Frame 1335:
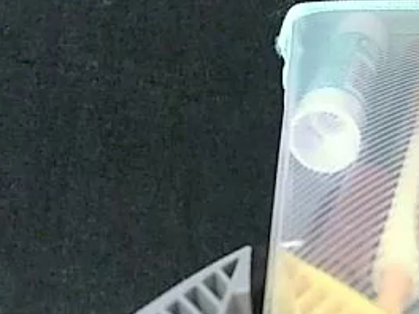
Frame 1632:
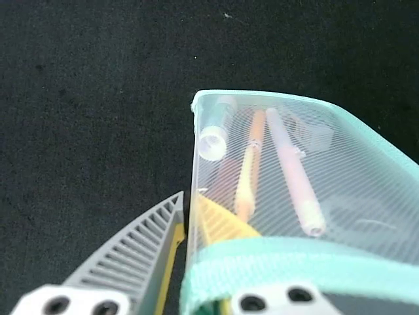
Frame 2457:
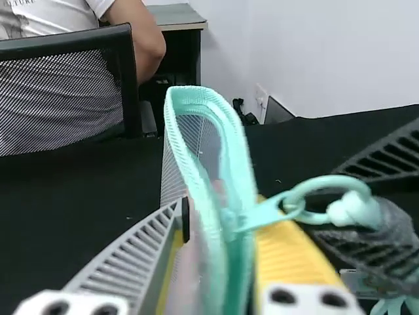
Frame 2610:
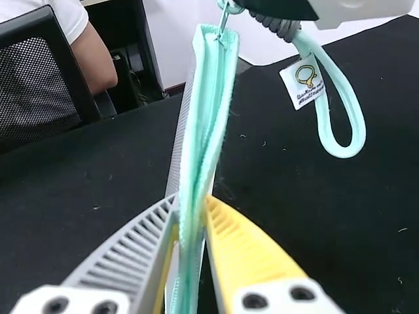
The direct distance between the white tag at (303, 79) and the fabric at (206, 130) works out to 9.3 cm.
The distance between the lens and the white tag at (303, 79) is 19.1 cm.
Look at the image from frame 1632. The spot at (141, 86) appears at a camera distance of 23.3 cm.
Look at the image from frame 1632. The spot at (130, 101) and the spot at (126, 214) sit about 9.0 cm from each other.
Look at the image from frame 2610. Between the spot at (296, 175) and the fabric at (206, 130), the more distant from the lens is the spot at (296, 175).
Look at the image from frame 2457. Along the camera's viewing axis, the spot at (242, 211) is 11.3 cm out.
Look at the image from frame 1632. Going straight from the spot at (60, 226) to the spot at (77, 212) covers 1.8 cm.
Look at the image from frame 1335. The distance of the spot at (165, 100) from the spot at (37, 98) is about 4.2 cm.
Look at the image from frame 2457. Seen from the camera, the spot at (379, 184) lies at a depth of 10.2 cm.
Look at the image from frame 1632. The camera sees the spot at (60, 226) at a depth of 24.2 cm.
